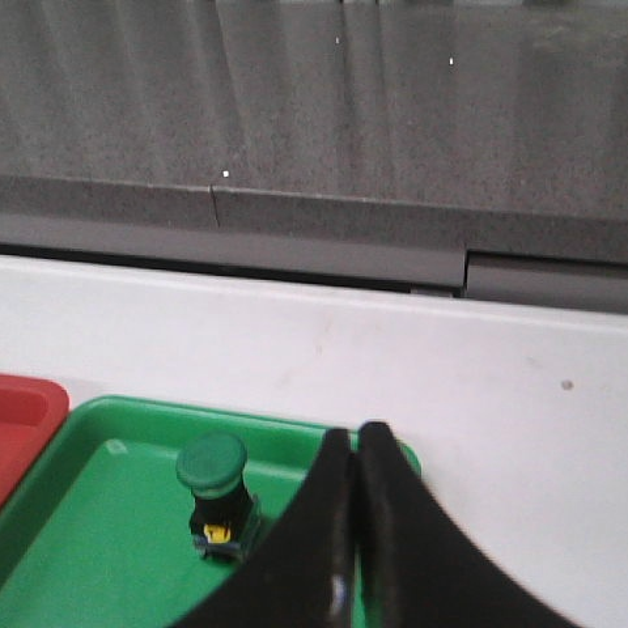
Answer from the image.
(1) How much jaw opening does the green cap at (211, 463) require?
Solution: The green cap at (211, 463): about 1.4 inches.
